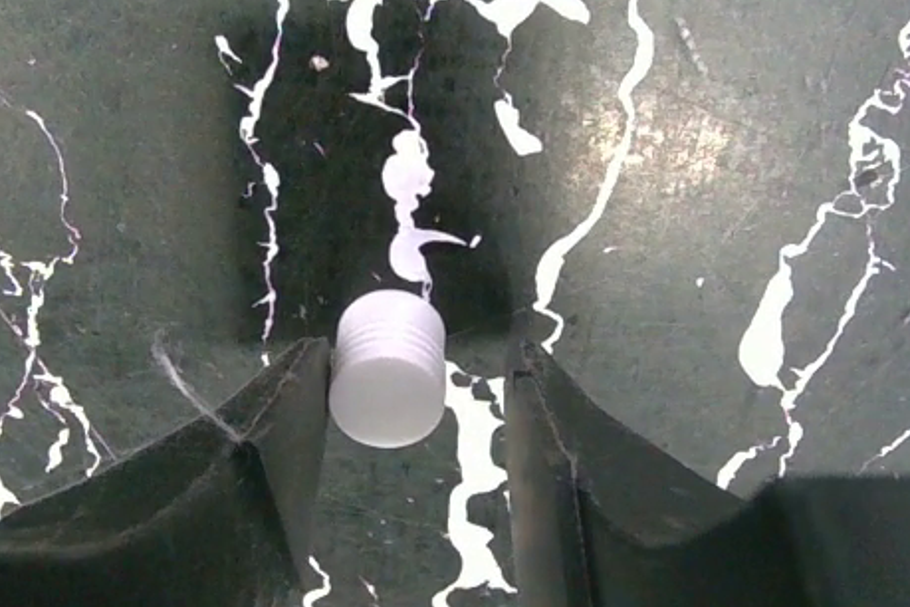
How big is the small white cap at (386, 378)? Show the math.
Real span: about 2.8 cm
Opposite edges: (385, 447), (389, 290)
Apparent span = sqrt((389 - 385)^2 + (447 - 290)^2) = 157 px
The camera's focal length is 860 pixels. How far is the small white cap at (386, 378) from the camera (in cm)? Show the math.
Distance = focal length * real span / apparent span = 860 * 2.8 / 157 = 15.3 cm
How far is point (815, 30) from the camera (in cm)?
13.5
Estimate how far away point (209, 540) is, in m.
0.07
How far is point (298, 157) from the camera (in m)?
0.14
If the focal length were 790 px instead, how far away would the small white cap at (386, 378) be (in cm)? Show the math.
Distance = focal length * real span / apparent span = 790 * 2.8 / 157 = 14.1 cm
